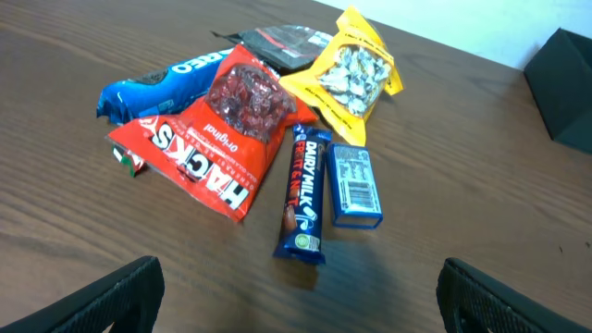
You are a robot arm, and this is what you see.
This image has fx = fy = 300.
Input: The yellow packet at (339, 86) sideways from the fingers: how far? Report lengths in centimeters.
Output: Right: 4.3 centimeters.
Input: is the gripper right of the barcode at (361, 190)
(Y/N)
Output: N.
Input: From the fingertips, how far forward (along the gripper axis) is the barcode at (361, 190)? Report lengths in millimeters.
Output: 149 millimeters.
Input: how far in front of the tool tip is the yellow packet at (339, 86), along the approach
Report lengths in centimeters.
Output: 24.4 centimeters.
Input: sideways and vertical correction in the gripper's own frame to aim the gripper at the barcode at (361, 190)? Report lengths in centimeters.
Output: Right: 5.4 centimeters and down: 5.7 centimeters.
